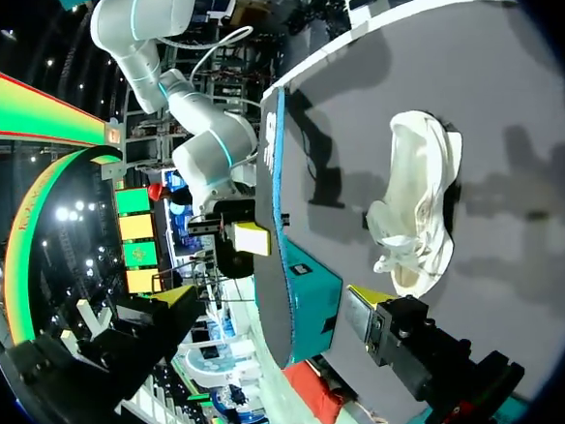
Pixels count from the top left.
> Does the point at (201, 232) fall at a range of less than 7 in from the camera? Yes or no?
no
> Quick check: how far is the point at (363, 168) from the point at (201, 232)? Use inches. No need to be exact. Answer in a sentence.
distance from the point at (363, 168) to the point at (201, 232) is roughly 14 in
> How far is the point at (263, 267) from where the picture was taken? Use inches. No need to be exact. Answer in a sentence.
The range from the camera to the point at (263, 267) is 7 in.
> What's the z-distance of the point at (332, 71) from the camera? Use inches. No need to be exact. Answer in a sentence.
The estimated depth of the point at (332, 71) from the camera is 17 in.
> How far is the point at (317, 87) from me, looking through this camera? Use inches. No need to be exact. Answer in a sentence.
The point at (317, 87) lies at roughly 20 in from the camera.
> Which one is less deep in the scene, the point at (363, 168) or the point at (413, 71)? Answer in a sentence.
Measured from the camera, the closer of the point at (363, 168) and the point at (413, 71) is the point at (413, 71).
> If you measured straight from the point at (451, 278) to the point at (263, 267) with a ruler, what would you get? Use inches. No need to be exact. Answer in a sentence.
The distance from the point at (451, 278) to the point at (263, 267) is 12 in.
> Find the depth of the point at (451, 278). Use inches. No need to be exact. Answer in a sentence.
Judging by eye, the point at (451, 278) is 9 in from the camera.
